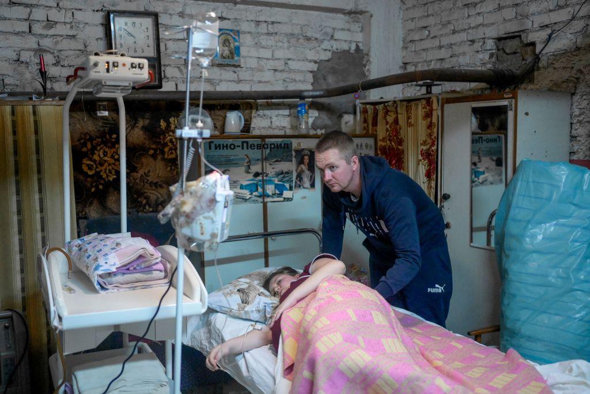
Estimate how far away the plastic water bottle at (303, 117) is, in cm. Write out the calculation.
Edges: (302, 101), (304, 134)
True size: about 23.4 cm
Apparent size = sqrt((304 - 302)^2 + (134 - 101)^2) = 33 px
Focal length: about 530 px
Depth = focal length * true size / apparent size = 530 * 23.4 / 33 = 375.8 cm
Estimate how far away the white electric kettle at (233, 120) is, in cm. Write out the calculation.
Edges: (234, 110), (234, 134)
True size: about 15.6 cm
Apparent size = 134 - 110 = 24 px
Depth = focal length * true size / apparent size = 530 * 15.6 / 24 = 344.5 cm
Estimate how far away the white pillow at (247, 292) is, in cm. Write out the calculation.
Edges: (208, 299), (278, 299)
True size: about 32.7 cm
Apparent size = 278 - 208 = 70 px
Depth = focal length * true size / apparent size = 530 * 32.7 / 70 = 247.6 cm
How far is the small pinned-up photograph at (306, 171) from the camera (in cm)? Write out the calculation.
Edges: (304, 148), (305, 189)
True size: about 28.0 cm
Apparent size = sqrt((305 - 304)^2 + (189 - 148)^2) = 41 px
Depth = focal length * true size / apparent size = 530 * 28.0 / 41 = 362.0 cm
